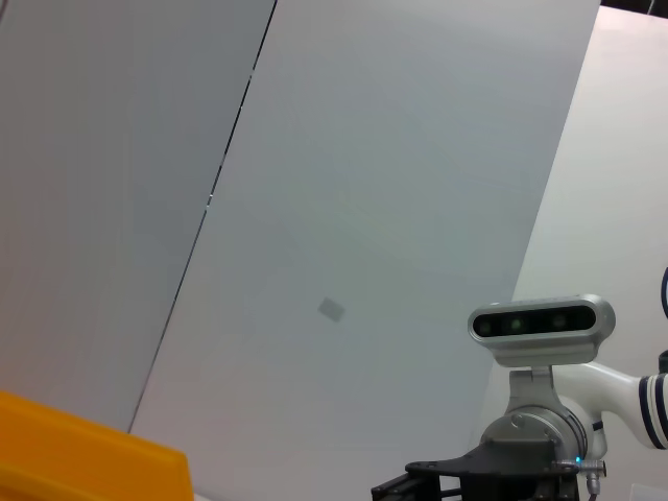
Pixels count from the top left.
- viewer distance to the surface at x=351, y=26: 80.7 centimeters.
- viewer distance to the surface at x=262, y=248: 79.4 centimeters.
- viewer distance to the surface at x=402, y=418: 75.5 centimeters.
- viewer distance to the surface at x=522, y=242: 76.5 centimeters.
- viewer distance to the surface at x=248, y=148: 80.8 centimeters.
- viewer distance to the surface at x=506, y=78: 77.8 centimeters.
